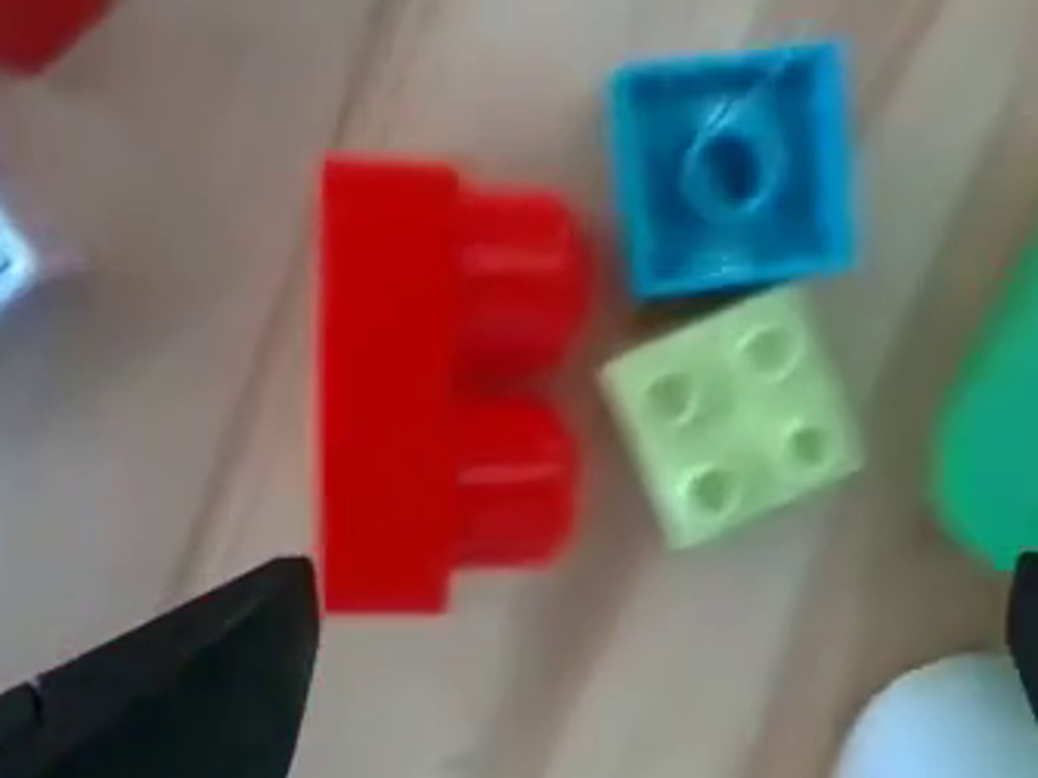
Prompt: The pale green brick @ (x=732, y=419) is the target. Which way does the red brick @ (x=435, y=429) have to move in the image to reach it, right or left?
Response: Right

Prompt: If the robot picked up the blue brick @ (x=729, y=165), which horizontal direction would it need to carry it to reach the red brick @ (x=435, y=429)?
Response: Left

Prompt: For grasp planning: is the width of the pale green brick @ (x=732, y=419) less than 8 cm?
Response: Yes

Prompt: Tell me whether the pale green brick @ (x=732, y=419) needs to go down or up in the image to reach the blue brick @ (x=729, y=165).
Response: Up

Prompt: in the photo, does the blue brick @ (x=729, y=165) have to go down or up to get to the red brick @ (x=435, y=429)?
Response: Down

